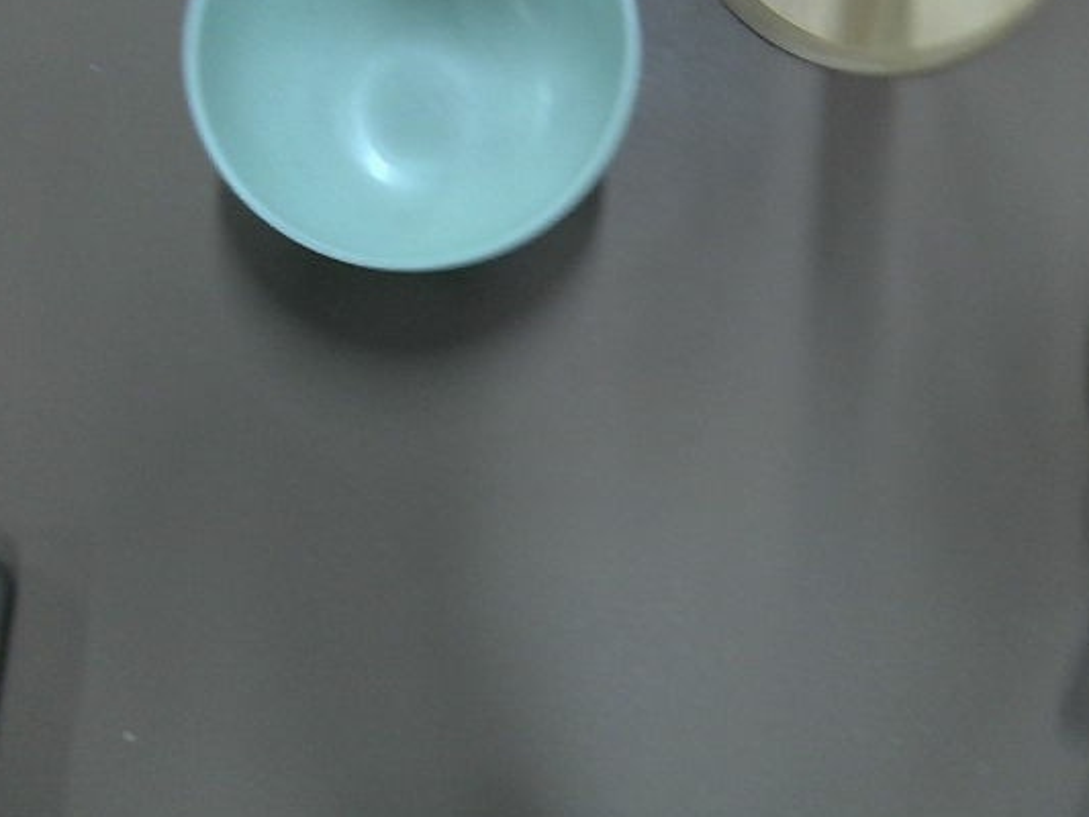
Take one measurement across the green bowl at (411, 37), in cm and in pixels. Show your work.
True size ~ 13.5 cm
Edge pixels: (182, 56), (638, 56)
Size in the image = 638 - 182 = 456 px
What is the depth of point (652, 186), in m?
0.337
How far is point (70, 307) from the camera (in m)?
0.330
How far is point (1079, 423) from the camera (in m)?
0.337
